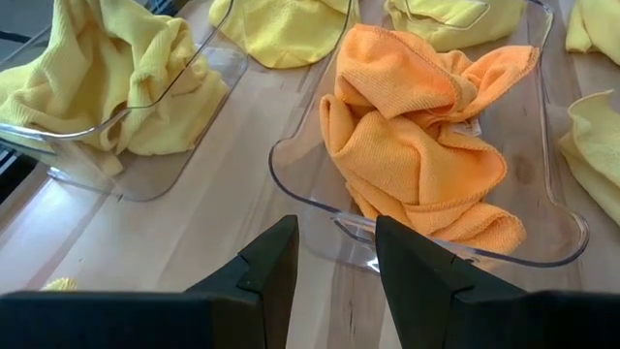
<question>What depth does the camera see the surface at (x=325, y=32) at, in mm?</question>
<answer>around 416 mm</answer>
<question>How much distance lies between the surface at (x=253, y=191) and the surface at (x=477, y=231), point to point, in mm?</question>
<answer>around 191 mm</answer>
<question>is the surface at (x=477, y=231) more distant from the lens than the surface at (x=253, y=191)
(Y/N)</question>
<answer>N</answer>
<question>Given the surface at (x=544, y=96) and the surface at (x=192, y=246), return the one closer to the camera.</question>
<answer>the surface at (x=192, y=246)</answer>
